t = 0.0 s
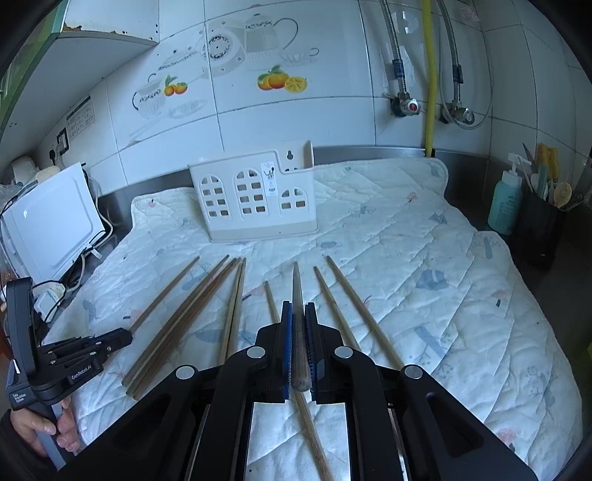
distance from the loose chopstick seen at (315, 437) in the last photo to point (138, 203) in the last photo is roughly 63 centimeters
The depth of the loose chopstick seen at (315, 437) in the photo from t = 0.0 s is 13 centimeters.
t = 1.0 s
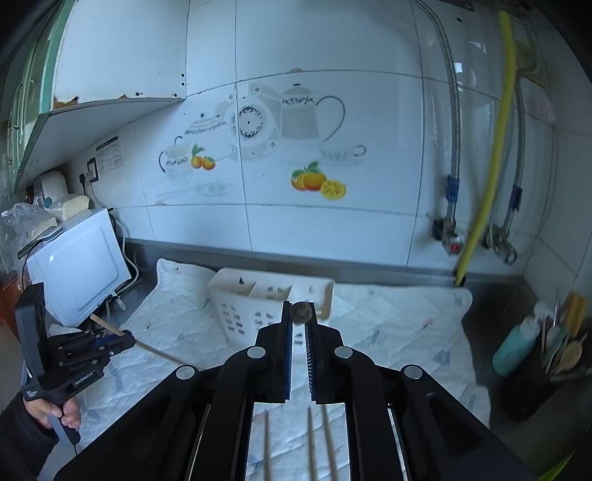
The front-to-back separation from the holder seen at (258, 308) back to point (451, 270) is 7 centimeters.
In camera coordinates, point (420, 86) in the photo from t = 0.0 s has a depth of 33 centimeters.
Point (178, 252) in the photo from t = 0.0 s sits 37 centimeters from the camera.
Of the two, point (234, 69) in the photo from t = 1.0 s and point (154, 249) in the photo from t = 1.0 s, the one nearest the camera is point (234, 69) in the photo from t = 1.0 s.
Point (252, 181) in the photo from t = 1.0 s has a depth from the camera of 42 centimeters.
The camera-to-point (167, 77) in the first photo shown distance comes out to 35 centimeters.
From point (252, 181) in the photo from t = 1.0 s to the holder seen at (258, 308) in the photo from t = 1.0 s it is 24 centimeters.
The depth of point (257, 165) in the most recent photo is 40 centimeters.
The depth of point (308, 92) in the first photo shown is 38 centimeters.
